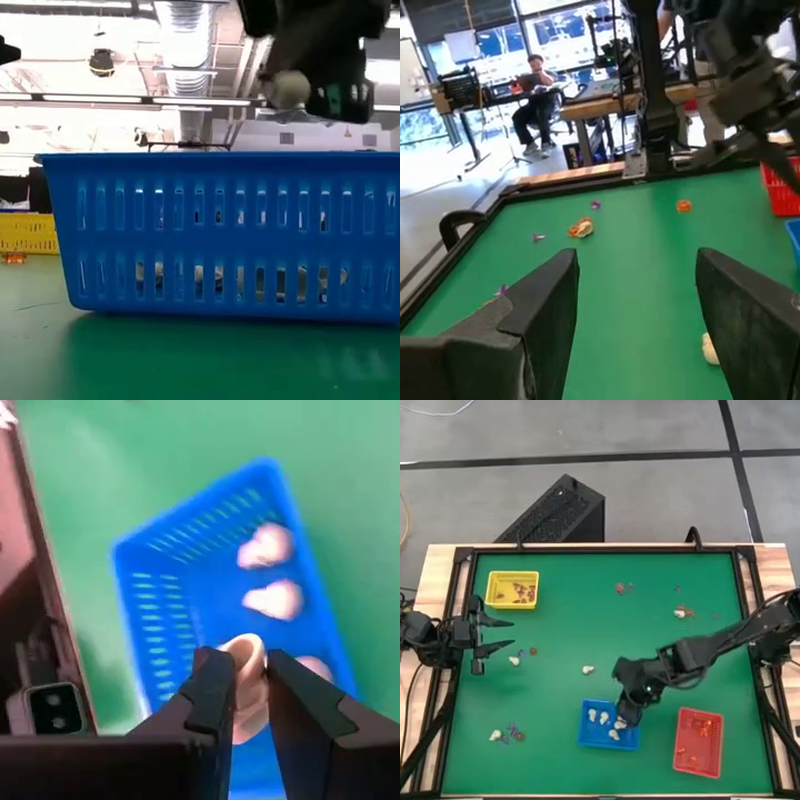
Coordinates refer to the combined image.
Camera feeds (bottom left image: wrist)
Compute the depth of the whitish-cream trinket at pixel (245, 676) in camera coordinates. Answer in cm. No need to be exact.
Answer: Maybe 10 cm.
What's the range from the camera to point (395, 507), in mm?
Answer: Roughly 189 mm.
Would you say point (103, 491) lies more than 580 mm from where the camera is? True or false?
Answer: False.
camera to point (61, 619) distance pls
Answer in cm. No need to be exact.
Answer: Around 34 cm.
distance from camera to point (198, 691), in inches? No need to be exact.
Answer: It's about 3 in away.
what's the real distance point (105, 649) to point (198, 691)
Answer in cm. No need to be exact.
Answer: I'd say 24 cm.
